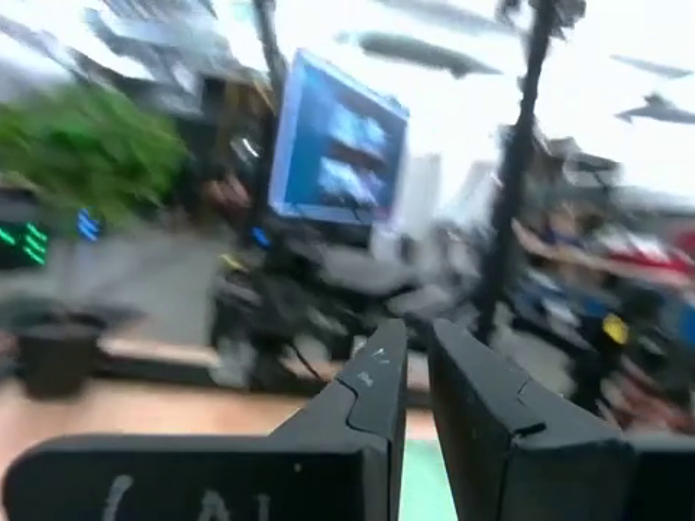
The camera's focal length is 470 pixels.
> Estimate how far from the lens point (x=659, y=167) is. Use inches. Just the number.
152.1
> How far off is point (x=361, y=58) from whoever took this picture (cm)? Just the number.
376.3
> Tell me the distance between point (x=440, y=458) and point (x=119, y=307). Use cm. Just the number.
339.4
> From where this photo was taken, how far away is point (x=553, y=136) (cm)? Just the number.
403.0
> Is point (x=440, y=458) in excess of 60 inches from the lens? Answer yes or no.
No.
